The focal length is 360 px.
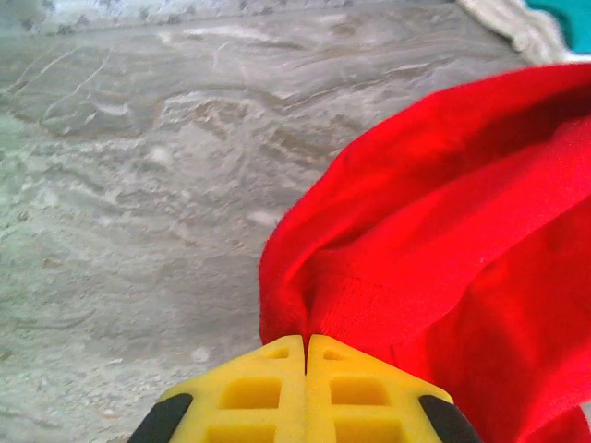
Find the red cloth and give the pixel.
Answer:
(444, 240)

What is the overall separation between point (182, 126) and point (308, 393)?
31.0 centimetres

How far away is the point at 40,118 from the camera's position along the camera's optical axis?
0.312m

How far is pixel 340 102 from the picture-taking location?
372mm

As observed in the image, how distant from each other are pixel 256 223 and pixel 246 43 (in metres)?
0.225

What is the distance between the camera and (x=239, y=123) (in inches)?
13.40

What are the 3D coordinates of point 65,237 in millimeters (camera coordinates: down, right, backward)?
(11, -173, -264)

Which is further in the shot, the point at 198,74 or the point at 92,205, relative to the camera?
the point at 198,74

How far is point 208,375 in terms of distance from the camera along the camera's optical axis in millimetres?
70

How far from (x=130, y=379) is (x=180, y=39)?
0.337 meters

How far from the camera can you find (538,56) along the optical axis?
444 millimetres

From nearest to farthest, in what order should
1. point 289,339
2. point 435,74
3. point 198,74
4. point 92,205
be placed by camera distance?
point 289,339
point 92,205
point 198,74
point 435,74

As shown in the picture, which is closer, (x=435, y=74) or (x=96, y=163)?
(x=96, y=163)

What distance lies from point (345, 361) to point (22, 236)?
0.281m

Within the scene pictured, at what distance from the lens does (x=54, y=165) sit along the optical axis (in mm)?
292

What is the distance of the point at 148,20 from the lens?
1.305 feet

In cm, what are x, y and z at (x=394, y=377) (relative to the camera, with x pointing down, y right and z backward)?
(3.0, 1.8, -7.0)

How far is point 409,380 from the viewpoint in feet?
0.223
